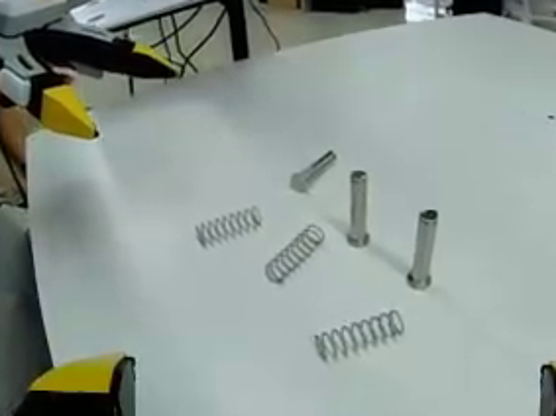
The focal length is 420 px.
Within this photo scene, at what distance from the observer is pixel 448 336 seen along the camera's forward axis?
230 millimetres

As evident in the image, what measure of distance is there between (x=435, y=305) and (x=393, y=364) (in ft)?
0.17

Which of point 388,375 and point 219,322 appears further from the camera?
point 219,322

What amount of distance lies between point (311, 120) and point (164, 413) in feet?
1.21

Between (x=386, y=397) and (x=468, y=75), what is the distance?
1.810ft

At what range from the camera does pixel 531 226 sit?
29.6 cm

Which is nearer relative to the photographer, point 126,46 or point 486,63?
point 126,46

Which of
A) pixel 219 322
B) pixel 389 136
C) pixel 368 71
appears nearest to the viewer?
pixel 219 322

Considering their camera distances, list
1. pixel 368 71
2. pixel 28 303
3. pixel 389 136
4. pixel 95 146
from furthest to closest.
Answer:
pixel 368 71 > pixel 95 146 > pixel 389 136 > pixel 28 303

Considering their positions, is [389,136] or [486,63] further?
[486,63]

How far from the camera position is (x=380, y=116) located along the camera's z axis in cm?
48.3

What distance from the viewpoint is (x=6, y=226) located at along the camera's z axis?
1.129 feet

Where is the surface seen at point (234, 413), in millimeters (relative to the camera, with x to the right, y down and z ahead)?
(-26, 113, 210)

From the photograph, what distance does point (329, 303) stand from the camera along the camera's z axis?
266 mm

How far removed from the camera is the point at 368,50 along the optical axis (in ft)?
2.37

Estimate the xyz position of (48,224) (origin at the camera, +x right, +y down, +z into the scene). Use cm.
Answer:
(-23.2, 1.9, 37.3)

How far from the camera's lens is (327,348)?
23.7 centimetres

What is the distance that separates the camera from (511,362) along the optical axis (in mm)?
206

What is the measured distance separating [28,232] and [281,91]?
38.5cm

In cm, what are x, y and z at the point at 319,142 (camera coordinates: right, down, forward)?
(4.4, -7.1, 44.3)

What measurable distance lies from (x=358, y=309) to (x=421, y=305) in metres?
0.04

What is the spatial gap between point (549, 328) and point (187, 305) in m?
0.24

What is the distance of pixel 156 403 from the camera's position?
8.55 inches
